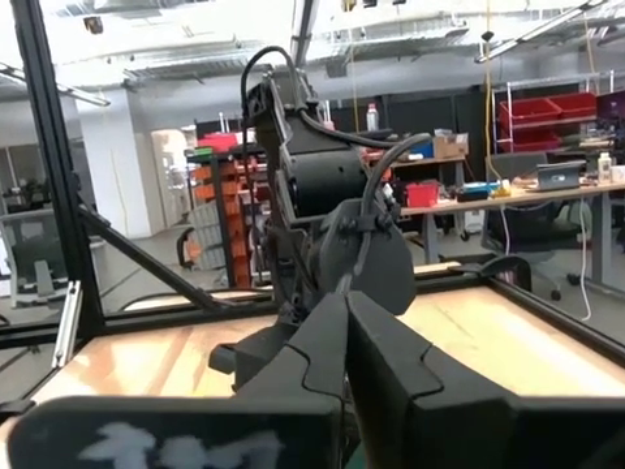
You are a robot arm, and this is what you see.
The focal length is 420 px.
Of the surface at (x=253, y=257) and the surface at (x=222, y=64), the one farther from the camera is the surface at (x=222, y=64).
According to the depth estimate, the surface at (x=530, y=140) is 3.68 m from the camera.
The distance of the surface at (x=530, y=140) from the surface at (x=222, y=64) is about 3.46 m.
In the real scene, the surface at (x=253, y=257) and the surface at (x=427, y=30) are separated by 3.56 m, point to point.
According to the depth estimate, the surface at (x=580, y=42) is 4.89 m from the camera.
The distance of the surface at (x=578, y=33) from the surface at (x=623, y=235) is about 2.64 m.
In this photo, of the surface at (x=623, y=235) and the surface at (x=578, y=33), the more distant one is the surface at (x=578, y=33).
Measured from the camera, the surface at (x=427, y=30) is 4.72 m away.
